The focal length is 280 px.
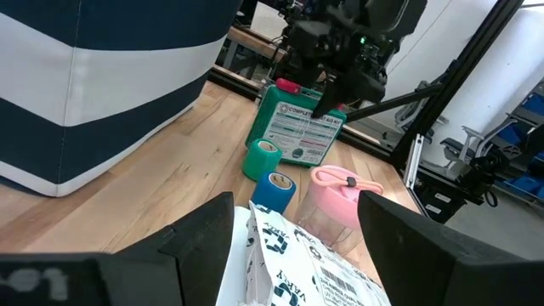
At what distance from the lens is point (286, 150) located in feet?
1.61

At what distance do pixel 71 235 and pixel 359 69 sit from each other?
0.37 meters

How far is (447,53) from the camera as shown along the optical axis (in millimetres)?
4112

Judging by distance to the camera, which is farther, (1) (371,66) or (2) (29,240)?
(1) (371,66)

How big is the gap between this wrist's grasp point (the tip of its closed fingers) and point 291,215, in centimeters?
28.8

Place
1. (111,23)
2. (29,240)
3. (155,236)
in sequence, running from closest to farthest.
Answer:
(155,236) → (111,23) → (29,240)

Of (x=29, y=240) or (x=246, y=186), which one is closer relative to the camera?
(x=29, y=240)

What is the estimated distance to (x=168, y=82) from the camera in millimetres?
328

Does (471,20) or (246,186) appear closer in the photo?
(246,186)

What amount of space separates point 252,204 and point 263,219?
0.03 meters

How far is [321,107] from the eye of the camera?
42.8 cm

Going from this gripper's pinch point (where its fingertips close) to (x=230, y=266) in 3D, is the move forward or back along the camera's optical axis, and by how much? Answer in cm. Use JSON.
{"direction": "forward", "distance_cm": 11.9}

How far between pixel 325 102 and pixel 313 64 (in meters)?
0.07

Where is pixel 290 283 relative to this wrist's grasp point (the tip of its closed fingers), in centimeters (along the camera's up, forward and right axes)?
(-5.8, 5.7, 0.0)

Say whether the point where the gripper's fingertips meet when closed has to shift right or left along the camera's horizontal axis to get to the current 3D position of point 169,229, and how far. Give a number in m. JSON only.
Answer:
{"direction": "left", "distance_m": 0.038}

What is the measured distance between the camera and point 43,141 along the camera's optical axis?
8.46 inches

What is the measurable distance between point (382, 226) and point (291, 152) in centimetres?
41.2

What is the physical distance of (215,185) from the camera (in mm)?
374

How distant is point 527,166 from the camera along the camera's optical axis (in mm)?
702

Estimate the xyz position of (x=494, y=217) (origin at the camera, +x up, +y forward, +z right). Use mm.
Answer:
(-846, 3788, 3069)

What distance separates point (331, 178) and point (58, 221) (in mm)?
270

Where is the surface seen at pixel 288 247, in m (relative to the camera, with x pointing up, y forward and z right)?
(-0.067, 0.200, 0.011)

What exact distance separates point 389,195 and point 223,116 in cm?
40.3

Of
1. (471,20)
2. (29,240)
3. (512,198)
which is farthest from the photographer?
(512,198)

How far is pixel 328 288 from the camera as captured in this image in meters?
0.19

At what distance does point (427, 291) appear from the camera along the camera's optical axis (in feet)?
0.21

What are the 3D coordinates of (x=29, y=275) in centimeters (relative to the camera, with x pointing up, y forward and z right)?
(-1.6, 3.5, -3.2)
